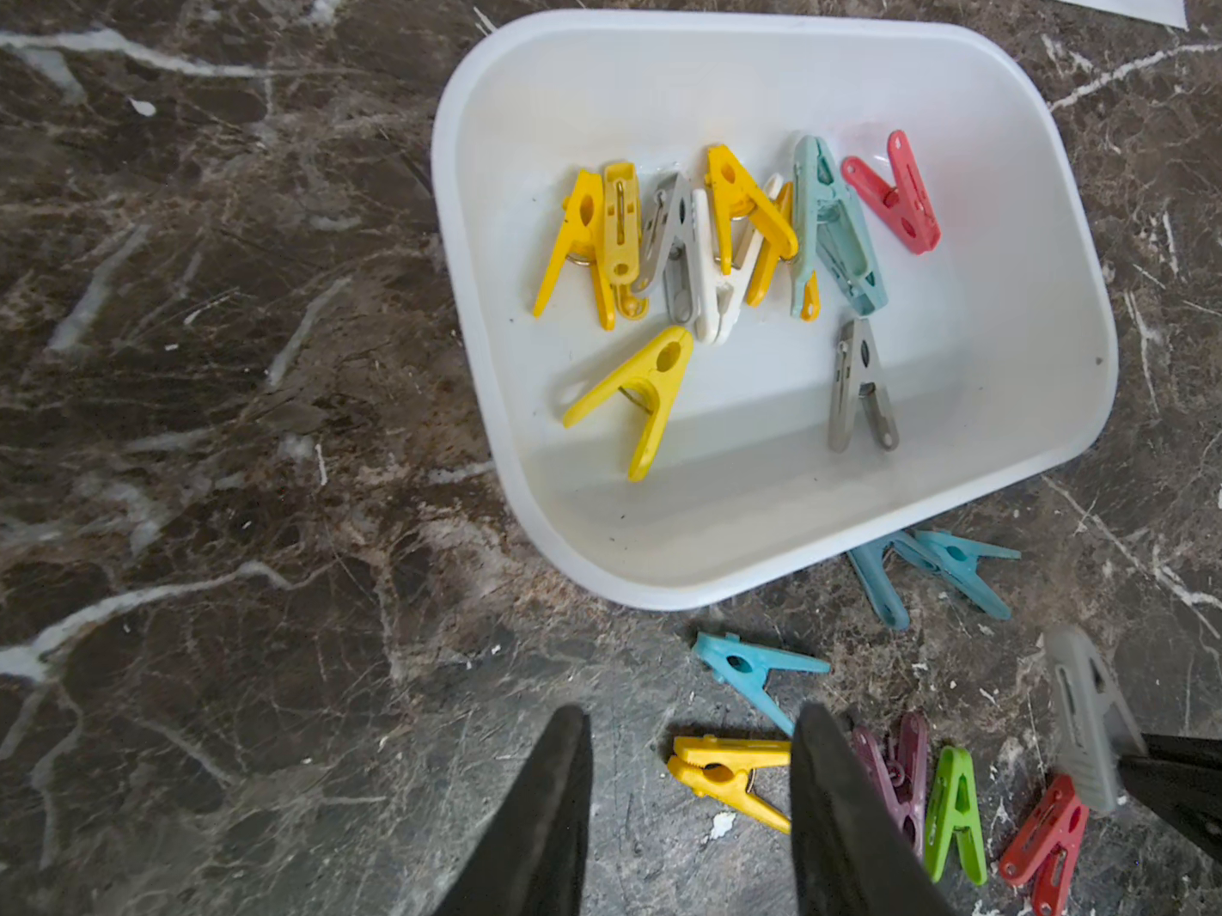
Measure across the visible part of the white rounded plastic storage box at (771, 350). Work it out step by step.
Physical size ≈ 17.1 cm
Opposite edges: (762, 583), (784, 17)
Apparent size = √((784 − 762)² + (583 − 17)²) = 566 px
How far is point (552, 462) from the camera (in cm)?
20.7
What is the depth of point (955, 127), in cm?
25.9
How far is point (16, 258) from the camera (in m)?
0.164
